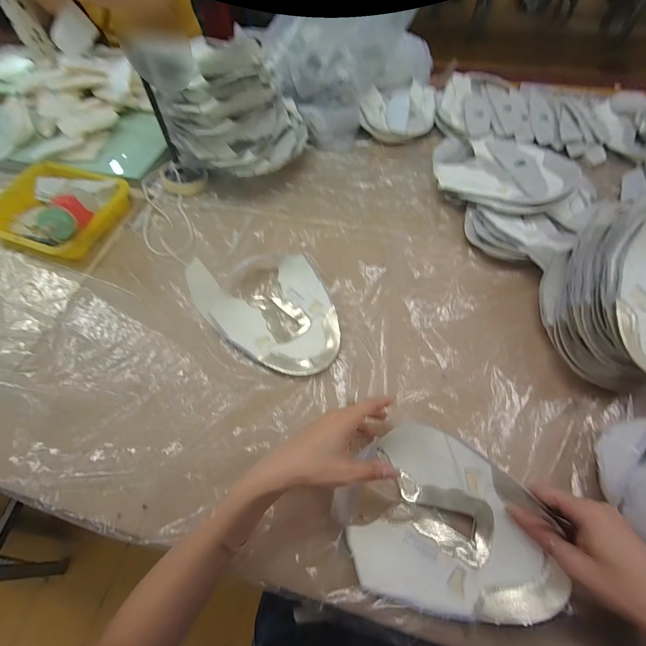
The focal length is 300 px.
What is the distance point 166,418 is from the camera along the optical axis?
0.412m

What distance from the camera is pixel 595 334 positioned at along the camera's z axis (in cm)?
38.2

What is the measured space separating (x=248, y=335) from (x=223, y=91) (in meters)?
0.385

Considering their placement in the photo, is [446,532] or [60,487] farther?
[60,487]

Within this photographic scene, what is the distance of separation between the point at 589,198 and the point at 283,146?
1.874 ft

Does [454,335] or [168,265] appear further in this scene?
[168,265]

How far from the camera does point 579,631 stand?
29.6 cm

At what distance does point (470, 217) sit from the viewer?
546mm

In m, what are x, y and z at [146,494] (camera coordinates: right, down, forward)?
(-0.217, 0.210, 0.374)

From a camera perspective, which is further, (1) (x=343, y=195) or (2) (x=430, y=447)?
(1) (x=343, y=195)

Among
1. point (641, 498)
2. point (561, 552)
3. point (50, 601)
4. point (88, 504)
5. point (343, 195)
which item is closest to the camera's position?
point (561, 552)

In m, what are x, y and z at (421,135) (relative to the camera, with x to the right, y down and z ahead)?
(0.219, -0.415, 0.676)

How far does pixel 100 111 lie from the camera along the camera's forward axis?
2.166 ft

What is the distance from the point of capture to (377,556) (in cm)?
32.5

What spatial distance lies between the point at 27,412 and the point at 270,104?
621 mm

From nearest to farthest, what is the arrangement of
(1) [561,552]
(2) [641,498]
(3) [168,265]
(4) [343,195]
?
1. (1) [561,552]
2. (2) [641,498]
3. (3) [168,265]
4. (4) [343,195]

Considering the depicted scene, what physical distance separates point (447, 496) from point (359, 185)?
1.801 feet

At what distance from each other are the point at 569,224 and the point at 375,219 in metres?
0.321

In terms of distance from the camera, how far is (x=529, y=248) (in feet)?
1.531

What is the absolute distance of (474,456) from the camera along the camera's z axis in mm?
343

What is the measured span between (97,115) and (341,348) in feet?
2.407

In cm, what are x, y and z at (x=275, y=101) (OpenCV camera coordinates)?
(-8.7, -40.9, 56.2)

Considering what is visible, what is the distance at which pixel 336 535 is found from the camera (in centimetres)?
34.0
